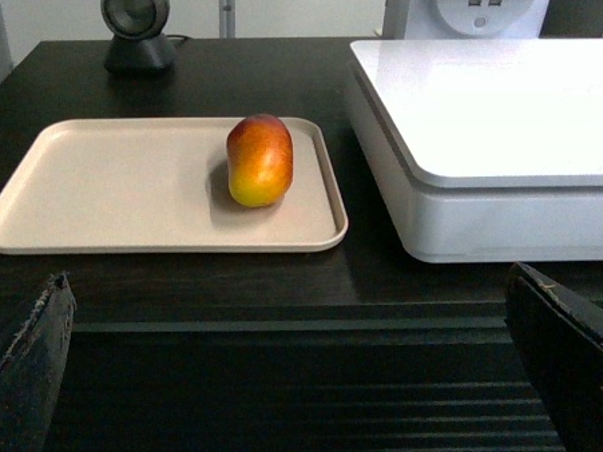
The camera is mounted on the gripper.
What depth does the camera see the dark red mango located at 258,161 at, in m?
approximately 0.451m
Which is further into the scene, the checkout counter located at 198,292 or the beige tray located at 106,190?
the beige tray
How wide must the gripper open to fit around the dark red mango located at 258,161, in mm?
approximately 58mm
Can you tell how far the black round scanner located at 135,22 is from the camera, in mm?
approximately 727mm
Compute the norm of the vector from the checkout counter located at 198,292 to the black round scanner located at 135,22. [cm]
approximately 45.2cm
